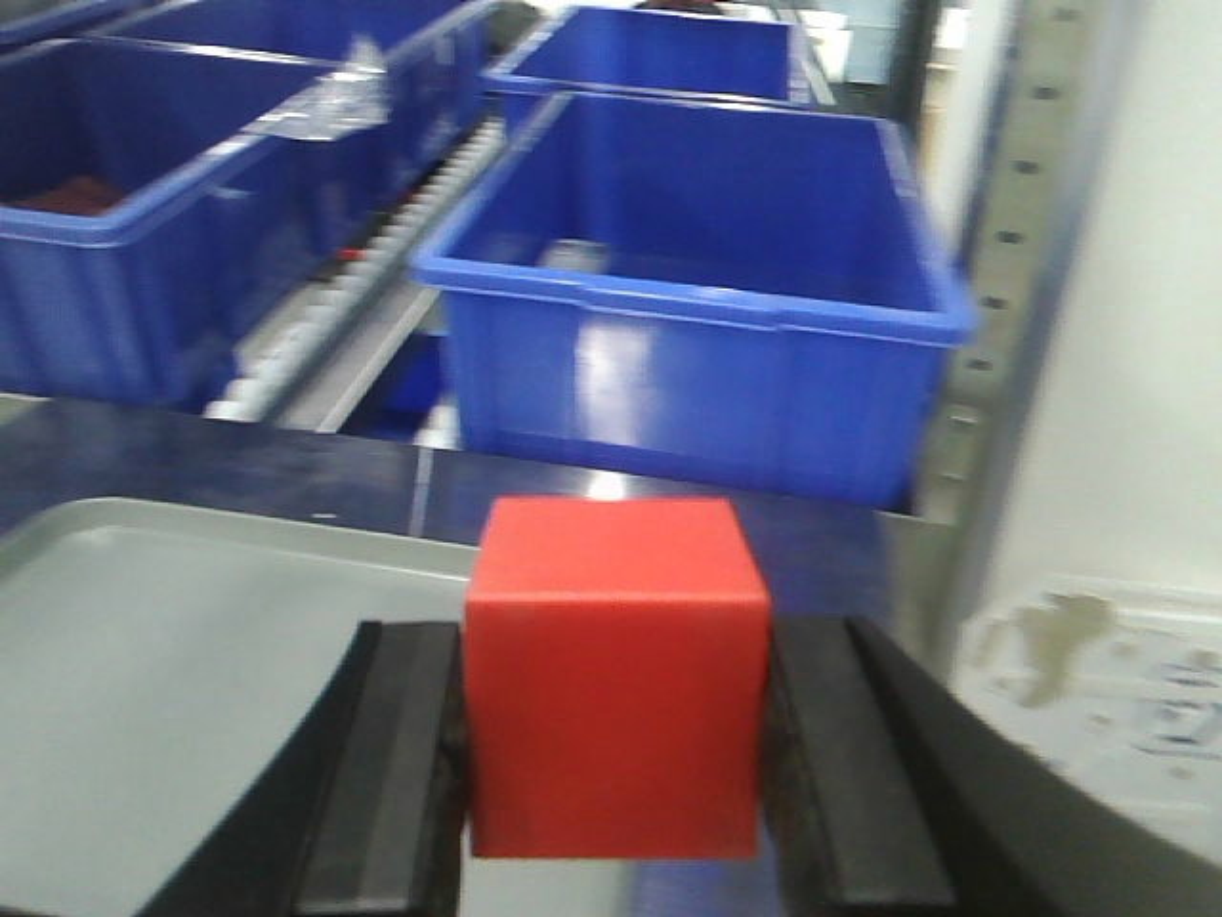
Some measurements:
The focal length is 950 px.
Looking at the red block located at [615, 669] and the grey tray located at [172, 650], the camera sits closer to the red block.
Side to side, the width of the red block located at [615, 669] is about 3.4 cm.
